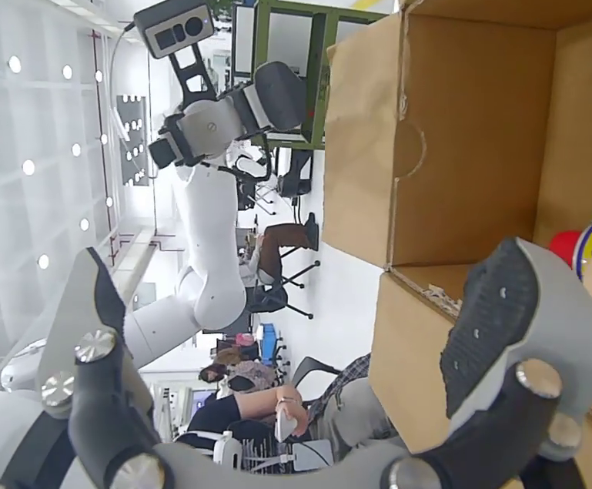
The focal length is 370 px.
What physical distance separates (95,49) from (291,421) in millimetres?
7140

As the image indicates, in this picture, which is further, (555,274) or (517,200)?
(517,200)

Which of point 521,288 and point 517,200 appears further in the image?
point 517,200

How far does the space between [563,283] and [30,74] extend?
645.3 centimetres

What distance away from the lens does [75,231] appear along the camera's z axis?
5895 millimetres

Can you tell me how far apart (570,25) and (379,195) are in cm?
22.7

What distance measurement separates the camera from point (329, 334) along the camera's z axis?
125.03 inches

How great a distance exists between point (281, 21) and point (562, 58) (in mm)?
1689

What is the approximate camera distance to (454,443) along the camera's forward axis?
0.207ft

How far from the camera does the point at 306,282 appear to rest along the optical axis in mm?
3896

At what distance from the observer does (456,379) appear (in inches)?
3.46

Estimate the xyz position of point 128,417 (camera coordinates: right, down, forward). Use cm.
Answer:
(-3.2, 3.3, 7.0)

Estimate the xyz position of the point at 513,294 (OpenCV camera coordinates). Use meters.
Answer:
(0.049, 0.012, 0.082)

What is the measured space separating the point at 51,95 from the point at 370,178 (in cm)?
643.8

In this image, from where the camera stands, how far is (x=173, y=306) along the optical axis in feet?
1.80

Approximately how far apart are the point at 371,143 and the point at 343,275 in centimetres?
259.9

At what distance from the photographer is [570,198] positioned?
316 millimetres

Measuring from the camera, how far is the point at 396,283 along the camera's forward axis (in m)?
0.33

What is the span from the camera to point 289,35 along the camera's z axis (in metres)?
1.77

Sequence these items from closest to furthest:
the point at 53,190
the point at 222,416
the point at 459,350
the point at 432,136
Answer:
1. the point at 459,350
2. the point at 432,136
3. the point at 222,416
4. the point at 53,190

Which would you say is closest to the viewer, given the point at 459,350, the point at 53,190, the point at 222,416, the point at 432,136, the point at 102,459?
the point at 102,459

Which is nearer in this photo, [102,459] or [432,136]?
[102,459]

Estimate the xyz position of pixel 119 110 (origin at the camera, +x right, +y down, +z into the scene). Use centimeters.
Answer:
(-303.1, -227.2, 611.7)
